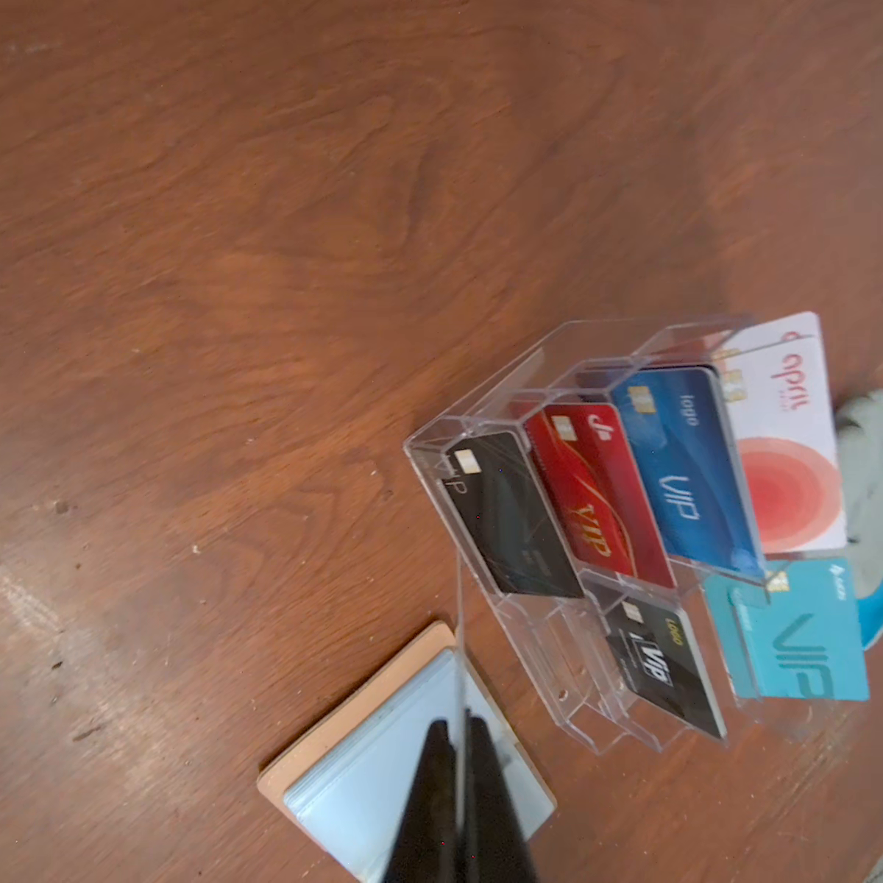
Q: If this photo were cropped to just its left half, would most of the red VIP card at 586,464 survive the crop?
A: No.
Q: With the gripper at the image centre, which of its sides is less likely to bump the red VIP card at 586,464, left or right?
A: Left.
